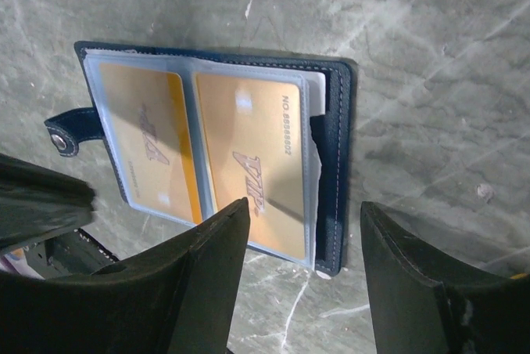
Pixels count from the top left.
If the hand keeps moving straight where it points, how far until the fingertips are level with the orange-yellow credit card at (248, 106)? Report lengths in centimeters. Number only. 2.9
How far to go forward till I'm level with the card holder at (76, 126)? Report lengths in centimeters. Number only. 5.9
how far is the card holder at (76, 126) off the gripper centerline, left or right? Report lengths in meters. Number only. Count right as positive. -0.133
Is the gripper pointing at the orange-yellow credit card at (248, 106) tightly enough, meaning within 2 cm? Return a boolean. False
